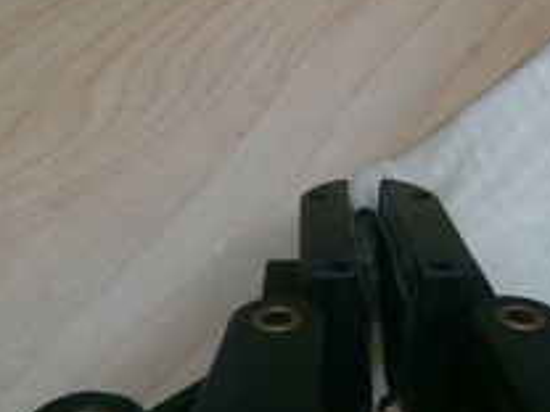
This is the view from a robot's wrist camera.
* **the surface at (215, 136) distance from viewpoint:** 135mm
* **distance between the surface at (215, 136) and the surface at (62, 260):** 43mm
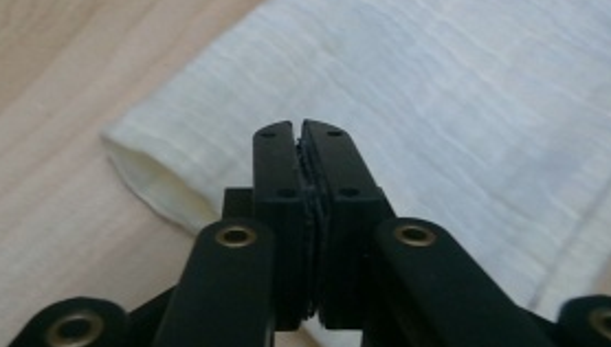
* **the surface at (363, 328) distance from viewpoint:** 86mm
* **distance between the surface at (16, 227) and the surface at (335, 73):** 118mm
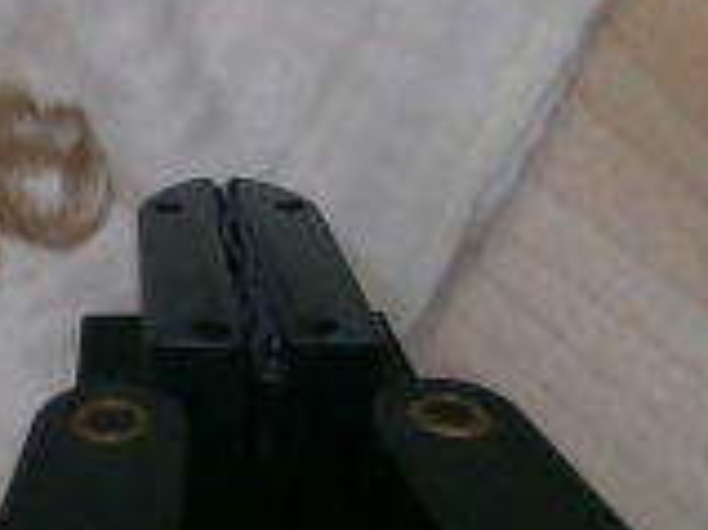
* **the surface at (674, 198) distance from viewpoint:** 130mm
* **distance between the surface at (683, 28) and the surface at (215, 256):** 81mm
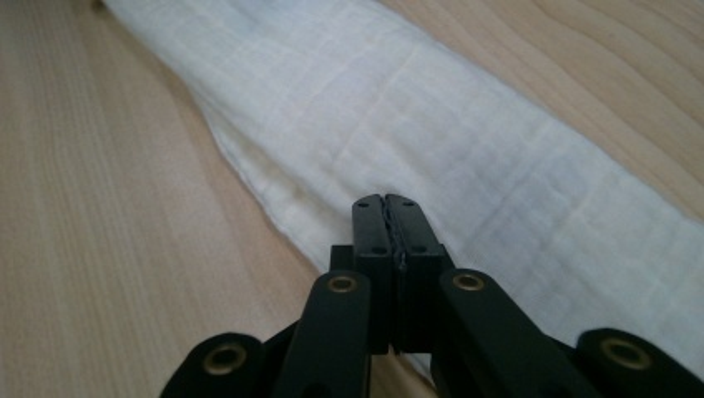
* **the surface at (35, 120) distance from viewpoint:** 147mm
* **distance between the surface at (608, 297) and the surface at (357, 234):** 77mm
